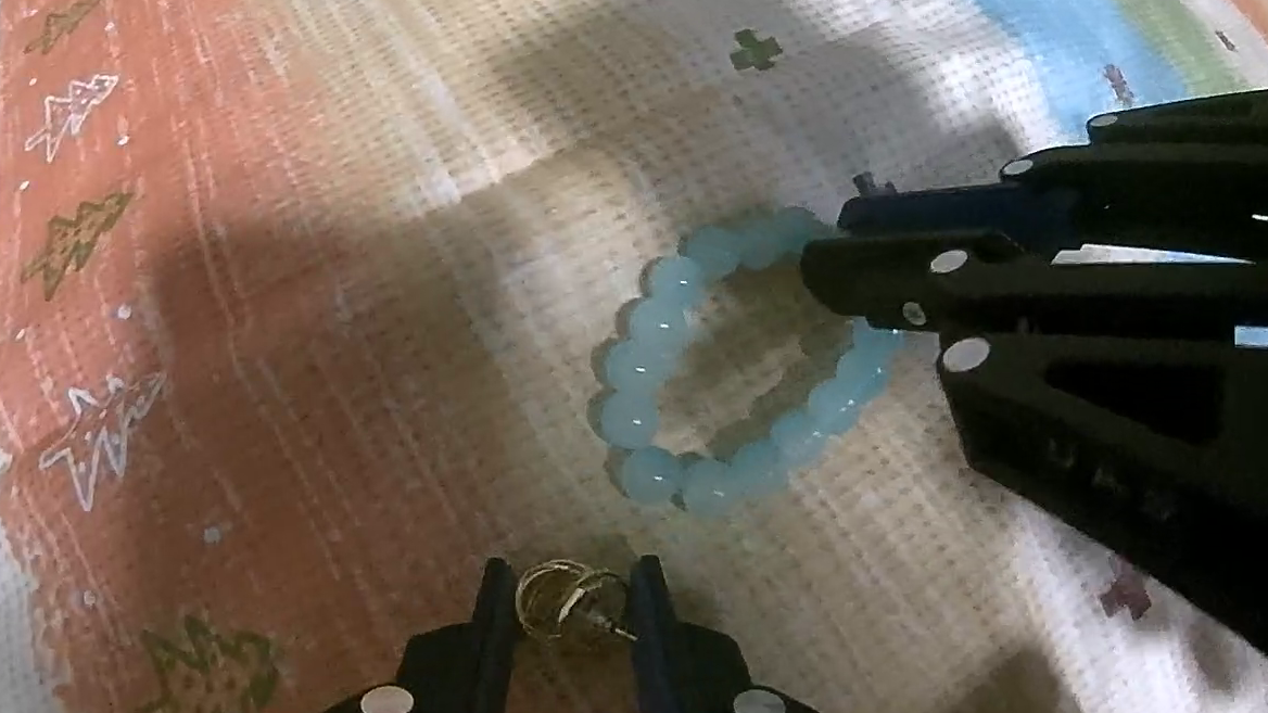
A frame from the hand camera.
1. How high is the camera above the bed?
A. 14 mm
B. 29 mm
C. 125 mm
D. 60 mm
C
